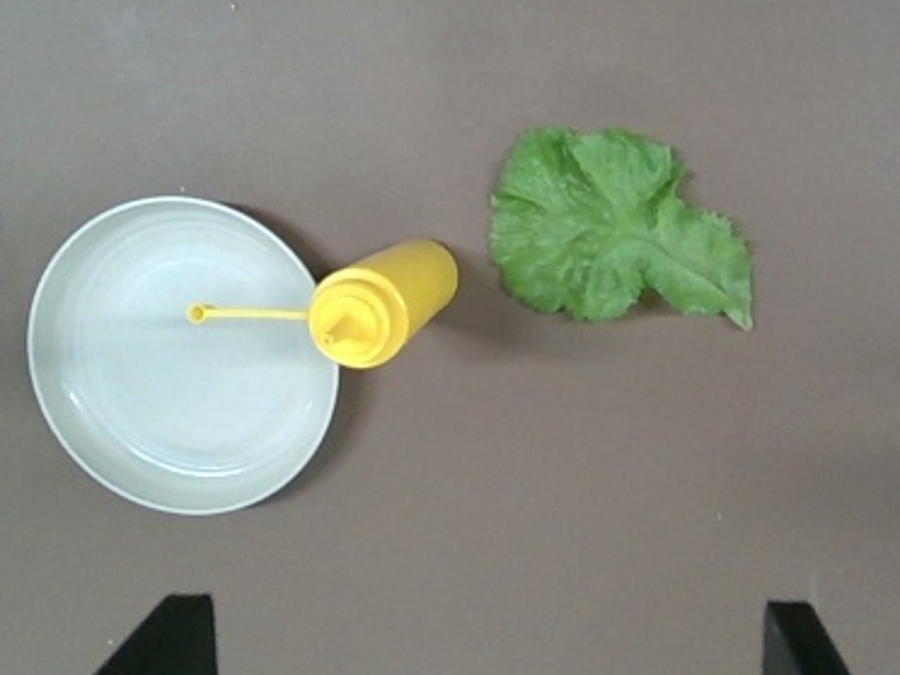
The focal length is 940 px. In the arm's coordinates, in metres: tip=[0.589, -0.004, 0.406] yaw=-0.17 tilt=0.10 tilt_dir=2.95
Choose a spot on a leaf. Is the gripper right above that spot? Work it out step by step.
Leaf: at (593, 228)
Going straight down, the gripper lands at: (598, 310)
Error right in the image ≈ -0.003 m
Error up in the image ≈ 0.047 m
Image right, in the arm's axes = (cos(yaw), sin(yaw)) = (cos(-0.17), sin(-0.17)) = (0.986, -0.169)
Image up, in the arm's axes = (-sin(yaw), cos(yaw)) = (0.169, 0.986)
Move = error right × image right + error up × image up = -0.003 × (0.986, -0.169) + 0.047 × (0.169, 0.986) = (0.005, 0.047) m
Goal = tip + move = (0.589, -0.004) + (0.005, 0.047) = (0.594, 0.043) m
Distance to move = √(0.005² + 0.047²) = 0.047 m
Lined up (within 0.02 m)? 0.047 ≥ 0.02, so no
